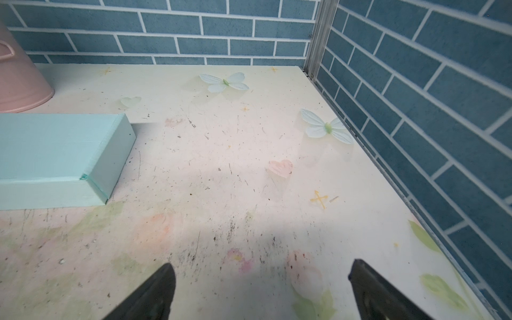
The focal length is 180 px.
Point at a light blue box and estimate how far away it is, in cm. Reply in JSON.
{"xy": [64, 154], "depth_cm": 19.1}
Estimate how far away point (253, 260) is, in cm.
18.5
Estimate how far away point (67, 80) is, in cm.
35.2
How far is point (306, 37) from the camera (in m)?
0.498
